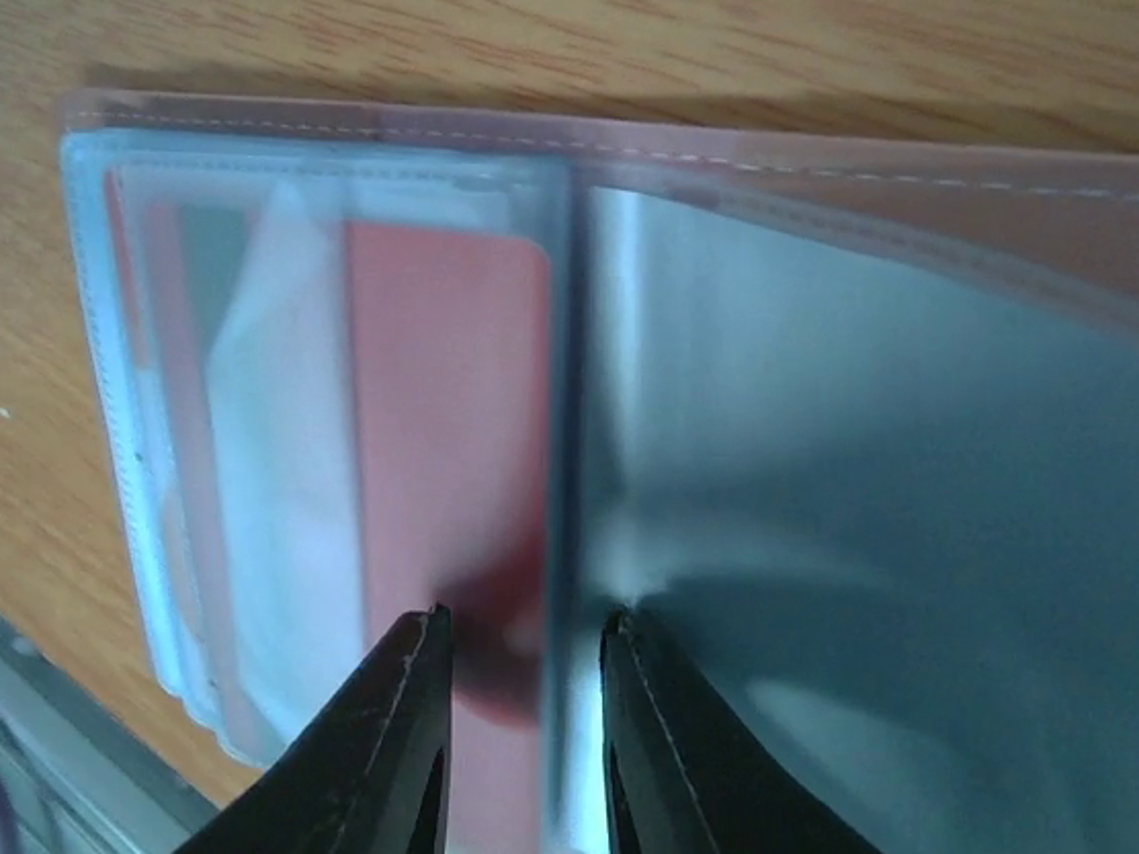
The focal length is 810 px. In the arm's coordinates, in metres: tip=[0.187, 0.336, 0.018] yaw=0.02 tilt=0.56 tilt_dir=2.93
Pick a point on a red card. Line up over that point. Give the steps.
Red card: pixel (447, 394)
Spot straight below the gripper: (525, 654)
Offset right in the image ≈ -0.009 m
Offset up in the image ≈ 0.031 m
Image right, in the arm's axes = (cos(yaw), sin(yaw)) = (cos(0.02), sin(0.02)) = (1.000, 0.020)
Image up, in the arm's axes = (-sin(yaw), cos(yaw)) = (-0.020, 1.000)
Move = offset right · image right + offset up · image up = -0.009 · (1.000, 0.020) + 0.031 · (-0.020, 1.000) = (-0.010, 0.031) m
Goal = tip + move = (0.187, 0.336) + (-0.010, 0.031) = (0.177, 0.367) m
Length of the move = √((-0.010)² + 0.031²) = 0.033 m
Lined up before moving (within 0.02 m)? 0.033 ≥ 0.02, so no
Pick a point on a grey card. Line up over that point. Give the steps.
Grey card: pixel (855, 500)
Spot straight below the gripper: (525, 654)
Offset right in the image ≈ 0.033 m
Offset up in the image ≈ 0.027 m
Image right, in the arm's axes = (cos(yaw), sin(yaw)) = (cos(0.02), sin(0.02)) = (1.000, 0.020)
Image up, in the arm's axes = (-sin(yaw), cos(yaw)) = (-0.020, 1.000)
Move = offset right · image right + offset up · image up = 0.033 · (1.000, 0.020) + 0.027 · (-0.020, 1.000) = (0.032, 0.028) m
Goal = tip + move = (0.187, 0.336) + (0.032, 0.028) = (0.219, 0.364) m
Length of the move = √(0.032² + 0.028²) = 0.043 m
Lined up before moving (within 0.02 m)? 0.043 ≥ 0.02, so no
